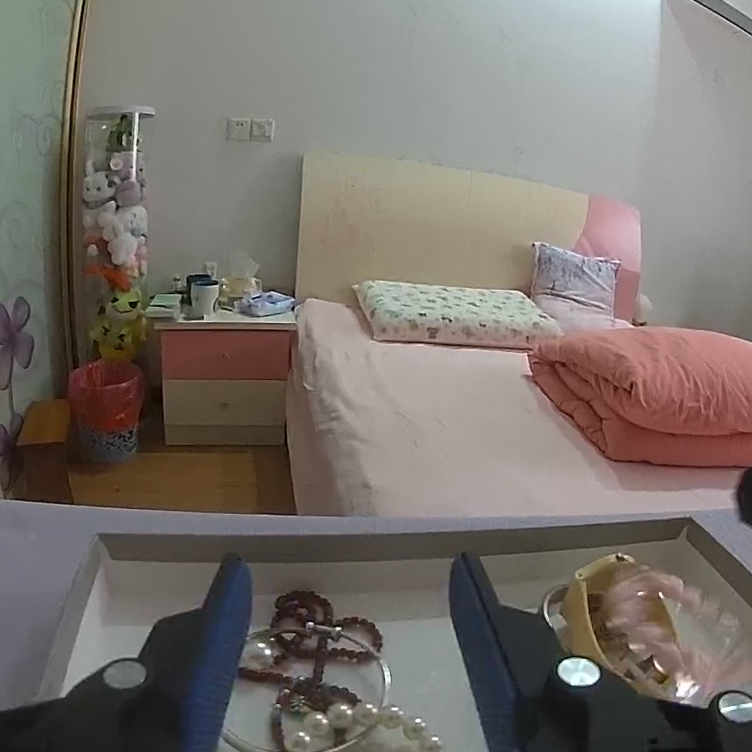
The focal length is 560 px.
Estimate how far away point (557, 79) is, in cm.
186.1
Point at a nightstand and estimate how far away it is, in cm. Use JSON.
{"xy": [226, 364], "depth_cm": 180.0}
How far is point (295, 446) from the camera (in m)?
1.61
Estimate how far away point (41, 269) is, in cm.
161.8
